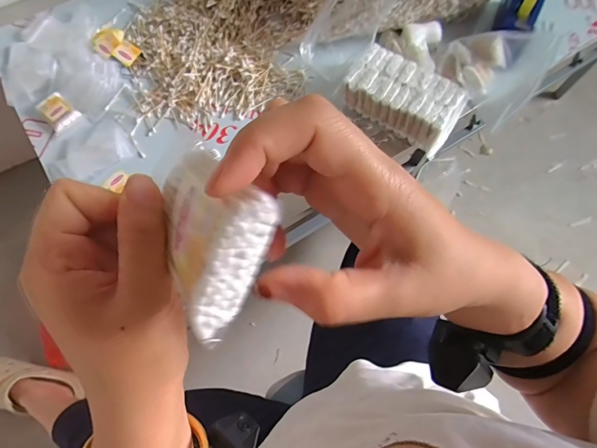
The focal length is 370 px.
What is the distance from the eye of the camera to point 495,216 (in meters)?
1.208

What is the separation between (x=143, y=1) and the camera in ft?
2.845

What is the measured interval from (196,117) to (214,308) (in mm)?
677

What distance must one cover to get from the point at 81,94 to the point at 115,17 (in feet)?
0.759

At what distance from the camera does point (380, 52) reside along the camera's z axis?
71.6 cm

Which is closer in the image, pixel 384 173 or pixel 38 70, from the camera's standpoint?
pixel 384 173

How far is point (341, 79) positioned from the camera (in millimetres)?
710

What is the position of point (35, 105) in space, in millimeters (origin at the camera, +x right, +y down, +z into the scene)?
(-525, -237, 734)

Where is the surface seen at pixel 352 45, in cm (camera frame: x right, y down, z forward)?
(10.9, -36.2, 74.4)

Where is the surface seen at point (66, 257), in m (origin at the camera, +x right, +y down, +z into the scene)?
(-0.103, 0.015, 0.163)

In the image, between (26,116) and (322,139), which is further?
(26,116)

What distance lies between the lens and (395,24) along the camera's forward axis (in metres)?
0.789

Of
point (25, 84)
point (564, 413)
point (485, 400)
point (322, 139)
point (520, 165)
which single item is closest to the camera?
point (322, 139)

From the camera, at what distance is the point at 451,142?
44.46 inches

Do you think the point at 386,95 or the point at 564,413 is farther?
the point at 386,95

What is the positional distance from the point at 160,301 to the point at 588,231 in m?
1.500

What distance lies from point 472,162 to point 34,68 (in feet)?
4.189

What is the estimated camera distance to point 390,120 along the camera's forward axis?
2.353ft

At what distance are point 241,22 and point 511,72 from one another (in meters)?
0.596

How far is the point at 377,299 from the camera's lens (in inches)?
5.74

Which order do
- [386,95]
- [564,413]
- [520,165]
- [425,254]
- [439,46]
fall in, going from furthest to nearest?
[520,165] > [439,46] > [386,95] > [564,413] > [425,254]

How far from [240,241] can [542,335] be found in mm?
209

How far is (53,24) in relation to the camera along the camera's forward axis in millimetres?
818
